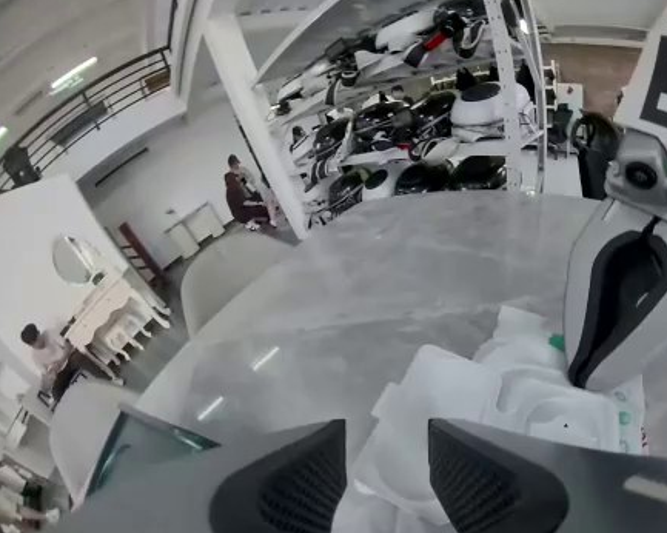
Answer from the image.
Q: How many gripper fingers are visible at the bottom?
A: Two fingers
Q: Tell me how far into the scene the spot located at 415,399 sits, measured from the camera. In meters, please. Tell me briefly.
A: I'd estimate 0.118 m.
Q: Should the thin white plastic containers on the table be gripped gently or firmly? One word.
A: Gently
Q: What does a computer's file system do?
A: It organizes how data is stored and found on a storage drive.
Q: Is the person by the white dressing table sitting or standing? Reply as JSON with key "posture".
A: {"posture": "sitting"}
